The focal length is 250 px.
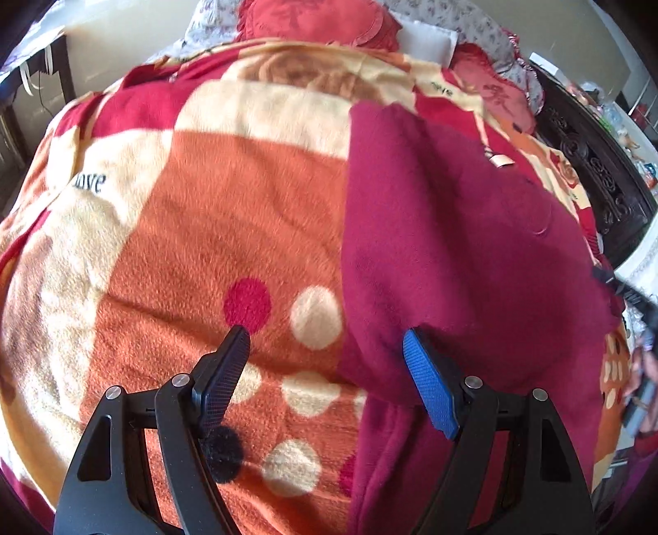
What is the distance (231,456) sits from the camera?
9.5cm

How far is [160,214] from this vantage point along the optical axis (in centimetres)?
13.8

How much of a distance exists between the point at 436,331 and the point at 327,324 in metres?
0.061

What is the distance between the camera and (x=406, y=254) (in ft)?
0.423

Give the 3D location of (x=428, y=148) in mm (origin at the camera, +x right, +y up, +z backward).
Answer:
(77, 90, -164)

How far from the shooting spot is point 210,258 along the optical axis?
0.138 meters

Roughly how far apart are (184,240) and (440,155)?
0.192 m

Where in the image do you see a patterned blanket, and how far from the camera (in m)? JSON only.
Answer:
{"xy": [230, 214], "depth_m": 0.153}

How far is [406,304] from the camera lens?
0.408ft

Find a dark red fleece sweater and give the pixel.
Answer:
[452,247]

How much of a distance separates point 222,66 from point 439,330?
335 millimetres

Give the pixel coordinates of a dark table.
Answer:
[65,68]

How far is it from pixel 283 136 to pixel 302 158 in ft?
0.072

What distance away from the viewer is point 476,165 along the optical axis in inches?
6.91

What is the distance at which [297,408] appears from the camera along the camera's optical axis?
0.117 m

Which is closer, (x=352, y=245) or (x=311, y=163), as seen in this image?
(x=352, y=245)

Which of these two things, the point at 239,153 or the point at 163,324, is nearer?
the point at 163,324

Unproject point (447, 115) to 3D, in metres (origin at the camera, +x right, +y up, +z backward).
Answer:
(0.188, 0.237, -0.306)

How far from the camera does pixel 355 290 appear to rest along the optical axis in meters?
0.137
